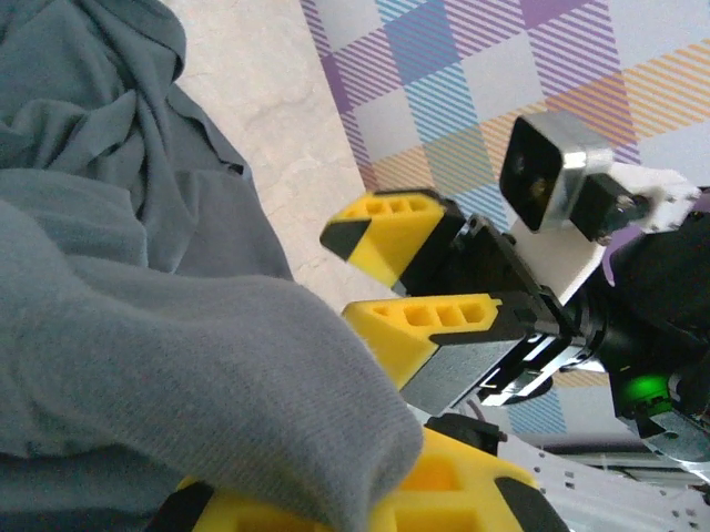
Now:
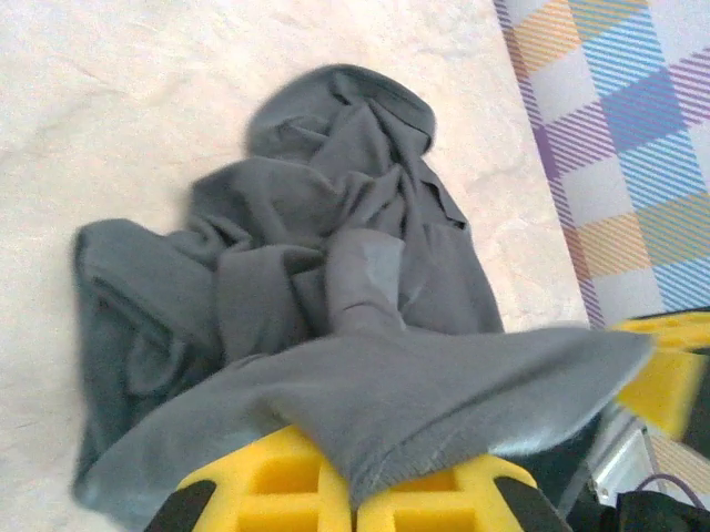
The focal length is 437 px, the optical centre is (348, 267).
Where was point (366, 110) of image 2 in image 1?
[68, 8]
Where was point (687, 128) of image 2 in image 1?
[460, 59]
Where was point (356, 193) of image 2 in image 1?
[59, 132]
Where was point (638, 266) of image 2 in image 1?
hidden
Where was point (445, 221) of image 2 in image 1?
[217, 165]
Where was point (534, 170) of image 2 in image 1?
[323, 102]
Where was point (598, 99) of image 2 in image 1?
[382, 25]
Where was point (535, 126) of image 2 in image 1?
[322, 53]
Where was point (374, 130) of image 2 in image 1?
[86, 40]
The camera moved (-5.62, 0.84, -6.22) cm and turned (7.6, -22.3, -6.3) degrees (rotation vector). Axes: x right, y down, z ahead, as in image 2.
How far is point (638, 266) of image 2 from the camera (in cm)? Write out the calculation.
Same point in image 1: hidden, so can't triangulate
Depth ≈ 64.7 cm
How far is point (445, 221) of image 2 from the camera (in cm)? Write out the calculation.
Same point in image 1: (217, 165)
Lens distortion: small
Without the rotation = (217, 165) rotated by (-7.6, 22.3, 6.3) degrees = (400, 224)
Disparity in x = 400 − 445 = -45 px
Pixels from centre = 400 − 348 = 52 px
Depth = (focal length × move right − pixels from centre × move ahead) / disparity = (437 × (-5.62) − 52 × (-6.22)) / (-45) = (-2455.94 − (-323.44)) / (-45) = -2132.5 / (-45) = 47.4 cm
